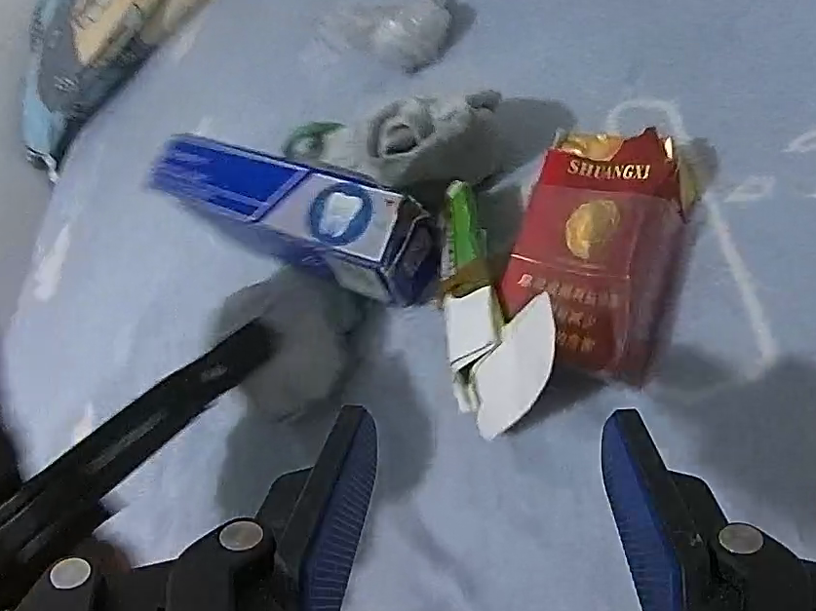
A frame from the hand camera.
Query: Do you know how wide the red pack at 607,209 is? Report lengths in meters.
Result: Approx. 0.058 m
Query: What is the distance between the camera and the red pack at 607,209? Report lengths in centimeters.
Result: Approx. 20.3 cm
